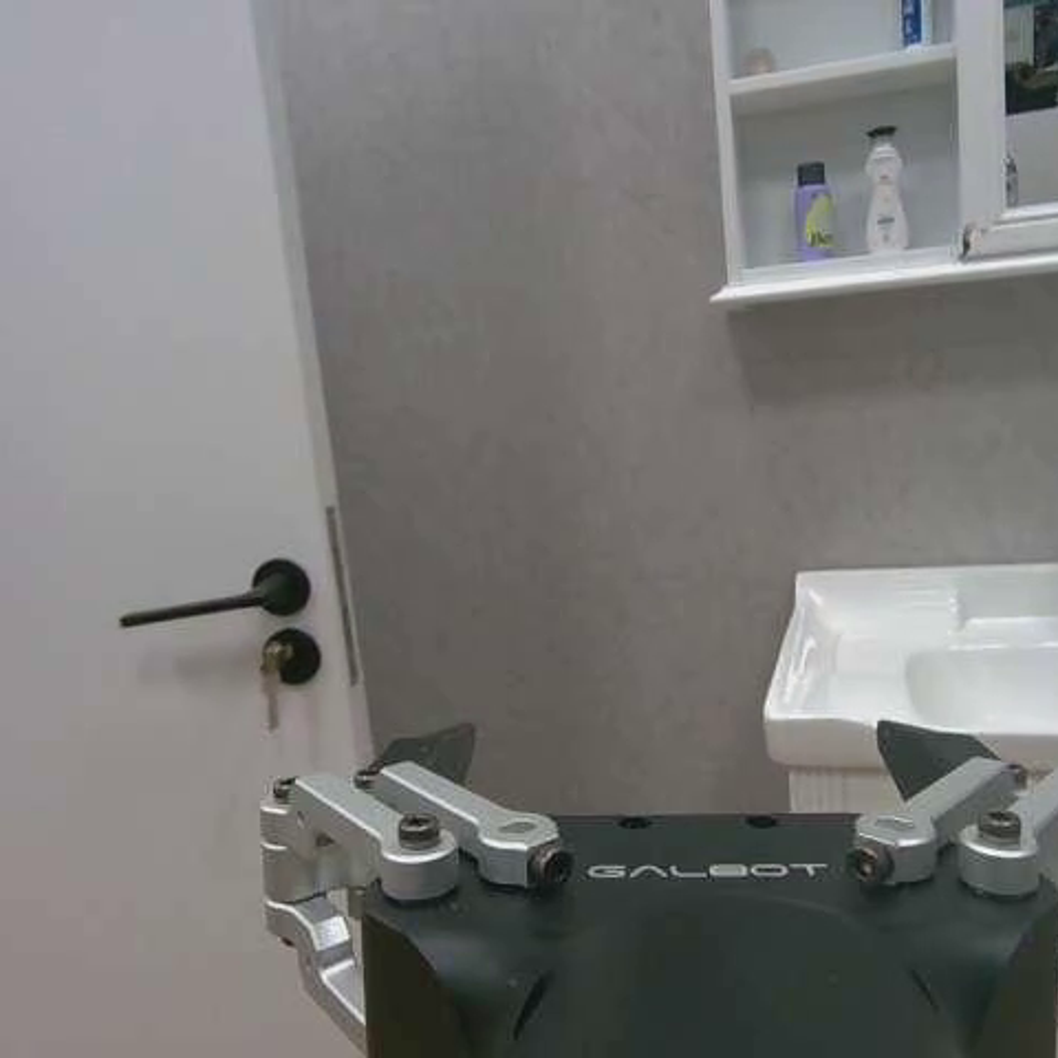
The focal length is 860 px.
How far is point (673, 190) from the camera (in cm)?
116.3
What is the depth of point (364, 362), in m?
1.324
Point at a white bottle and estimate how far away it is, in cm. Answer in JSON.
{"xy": [887, 230], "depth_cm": 102.7}
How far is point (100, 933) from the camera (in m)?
0.837
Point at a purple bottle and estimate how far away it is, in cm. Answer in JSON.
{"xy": [814, 197], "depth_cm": 105.3}
